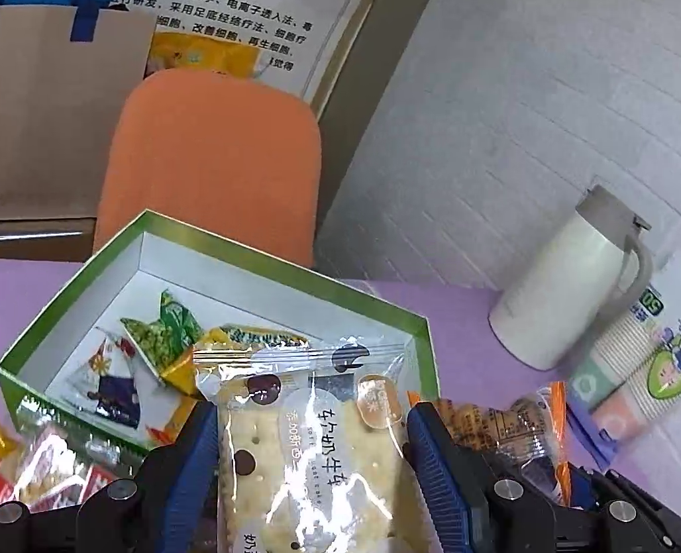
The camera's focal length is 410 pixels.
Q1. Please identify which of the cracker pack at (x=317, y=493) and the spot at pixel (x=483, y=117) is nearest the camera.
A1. cracker pack at (x=317, y=493)

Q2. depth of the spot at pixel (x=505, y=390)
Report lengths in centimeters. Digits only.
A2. 45.3

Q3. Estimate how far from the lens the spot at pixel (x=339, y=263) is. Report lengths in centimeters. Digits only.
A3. 112.2

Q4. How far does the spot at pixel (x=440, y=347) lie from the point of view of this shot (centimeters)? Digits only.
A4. 46.7

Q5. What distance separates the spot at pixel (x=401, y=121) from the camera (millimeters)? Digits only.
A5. 934

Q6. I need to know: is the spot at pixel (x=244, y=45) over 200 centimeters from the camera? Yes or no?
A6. No

